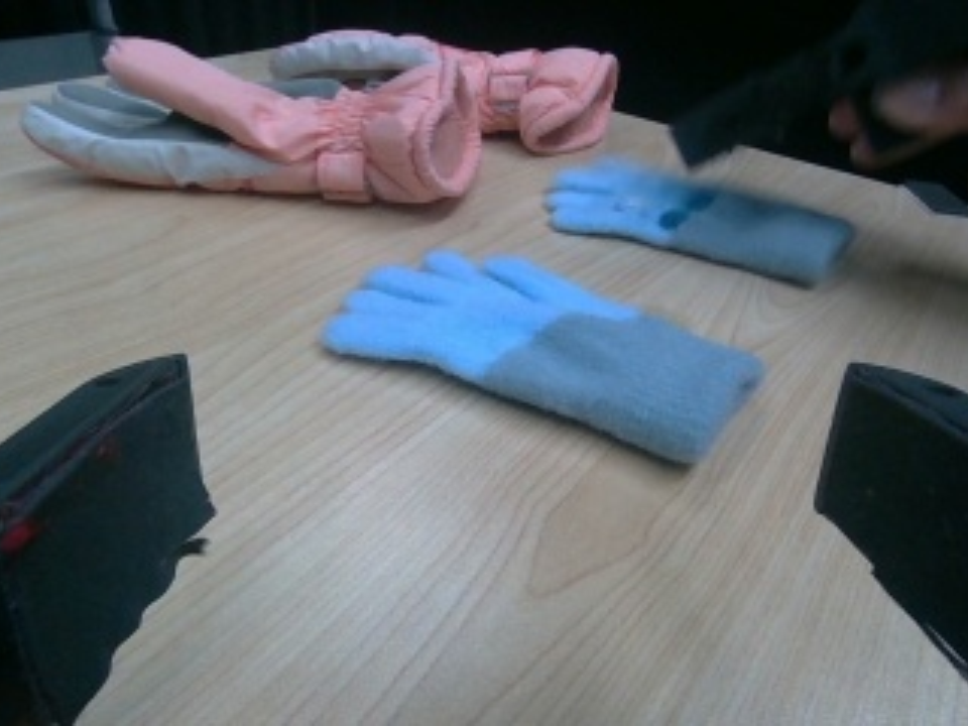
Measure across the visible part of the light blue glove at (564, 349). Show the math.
Real span ≈ 13.0 cm
Opposite edges: (365, 285), (739, 405)
Span in pixels = √((739 - 365)² + (405 - 285)²) = 393 px
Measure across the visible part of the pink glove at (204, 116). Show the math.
Real span ≈ 20.9 cm
Opposite edges: (36, 103), (476, 139)
Span in pixels = √((476 - 36)² + (139 - 103)²) = 441 px
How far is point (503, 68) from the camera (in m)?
0.385
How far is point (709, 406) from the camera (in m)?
0.180
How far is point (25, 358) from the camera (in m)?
0.206
